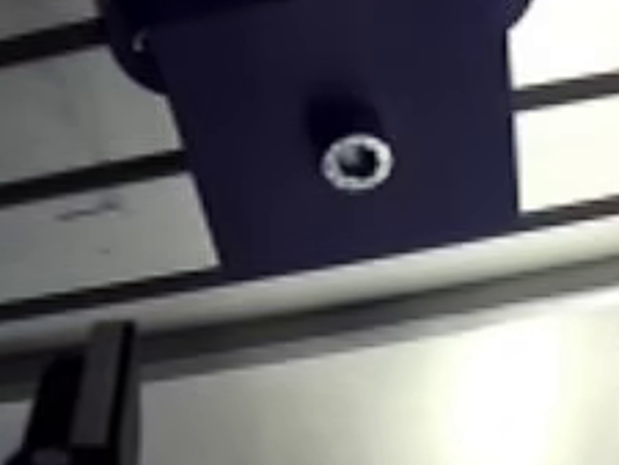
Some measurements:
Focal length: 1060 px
the block at column 337, row 53 ↔ the point at column 345, row 94 distance: 11 millimeters
the point at column 375, row 383 or the point at column 425, row 6 farther away: The point at column 375, row 383
the point at column 460, row 86/the point at column 122, row 210 closer to camera: The point at column 460, row 86
3D dist the point at column 122, row 210 to the point at column 425, row 6: 151 millimeters
the block at column 337, row 53 distance from lens: 219 millimeters
camera depth of the point at column 361, row 449: 409 millimeters
